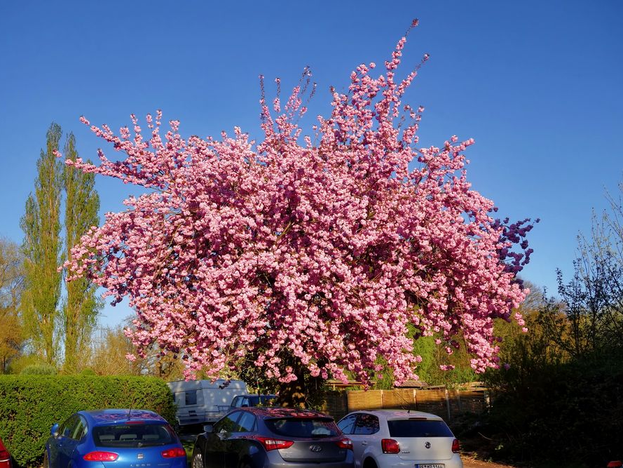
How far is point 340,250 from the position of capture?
45.7 ft

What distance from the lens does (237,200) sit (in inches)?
541

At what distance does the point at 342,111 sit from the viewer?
15.0m

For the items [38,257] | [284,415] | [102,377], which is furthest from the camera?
[38,257]

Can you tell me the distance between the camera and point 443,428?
11059mm

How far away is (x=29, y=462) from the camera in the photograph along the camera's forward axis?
16.1 metres

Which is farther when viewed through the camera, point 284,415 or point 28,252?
point 28,252

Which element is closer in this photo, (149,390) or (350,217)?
(350,217)

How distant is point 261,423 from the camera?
388 inches

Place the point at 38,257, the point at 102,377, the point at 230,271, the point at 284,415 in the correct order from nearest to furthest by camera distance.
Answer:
the point at 284,415
the point at 230,271
the point at 102,377
the point at 38,257

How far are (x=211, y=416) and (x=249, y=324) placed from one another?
1834 cm

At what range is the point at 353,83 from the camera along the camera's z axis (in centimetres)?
1505

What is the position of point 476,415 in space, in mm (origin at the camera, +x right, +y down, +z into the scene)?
(5509, 6025, 20554)

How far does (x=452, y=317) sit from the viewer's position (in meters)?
15.0

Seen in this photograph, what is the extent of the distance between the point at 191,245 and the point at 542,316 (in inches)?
451

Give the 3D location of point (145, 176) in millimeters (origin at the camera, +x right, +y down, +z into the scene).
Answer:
(-4154, -1437, 15280)

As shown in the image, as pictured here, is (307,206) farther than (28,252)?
No

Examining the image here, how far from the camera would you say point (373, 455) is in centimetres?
1072

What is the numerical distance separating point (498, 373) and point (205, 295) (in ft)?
29.6

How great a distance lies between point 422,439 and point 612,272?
482 inches

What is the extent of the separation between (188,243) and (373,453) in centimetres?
620

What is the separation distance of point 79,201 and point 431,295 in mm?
22408

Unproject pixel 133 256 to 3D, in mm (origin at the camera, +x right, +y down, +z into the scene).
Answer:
(-4060, 512, 13930)
